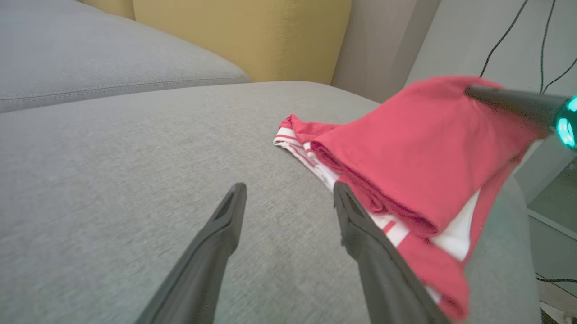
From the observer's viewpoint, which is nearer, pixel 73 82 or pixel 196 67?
pixel 73 82

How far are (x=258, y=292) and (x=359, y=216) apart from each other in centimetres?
6.1

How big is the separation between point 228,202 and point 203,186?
0.063 meters

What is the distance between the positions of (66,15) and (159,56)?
0.598 metres

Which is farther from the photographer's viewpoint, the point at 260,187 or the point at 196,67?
the point at 196,67

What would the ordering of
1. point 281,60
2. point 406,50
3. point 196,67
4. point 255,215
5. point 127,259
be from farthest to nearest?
point 406,50
point 281,60
point 196,67
point 255,215
point 127,259

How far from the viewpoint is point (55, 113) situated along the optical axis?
0.635ft

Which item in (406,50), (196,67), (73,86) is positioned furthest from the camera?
(406,50)

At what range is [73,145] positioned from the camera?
0.514 ft

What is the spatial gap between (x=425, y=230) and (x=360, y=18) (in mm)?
783

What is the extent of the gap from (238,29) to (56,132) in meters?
0.628

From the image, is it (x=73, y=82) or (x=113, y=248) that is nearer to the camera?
(x=113, y=248)

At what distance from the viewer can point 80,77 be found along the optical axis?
36.9 cm

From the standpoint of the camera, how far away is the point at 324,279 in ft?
0.387

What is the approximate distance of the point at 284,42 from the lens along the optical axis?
0.593 meters

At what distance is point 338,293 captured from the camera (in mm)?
114

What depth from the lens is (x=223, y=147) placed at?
18.8cm

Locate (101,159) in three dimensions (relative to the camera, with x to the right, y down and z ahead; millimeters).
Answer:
(-130, -8, 148)

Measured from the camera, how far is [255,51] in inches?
24.98

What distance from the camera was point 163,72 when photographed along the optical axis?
460mm

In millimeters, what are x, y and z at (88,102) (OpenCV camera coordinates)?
(-211, -73, 222)

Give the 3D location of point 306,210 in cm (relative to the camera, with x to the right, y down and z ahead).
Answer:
(1.2, 2.7, 15.1)

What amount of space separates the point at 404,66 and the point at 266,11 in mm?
492
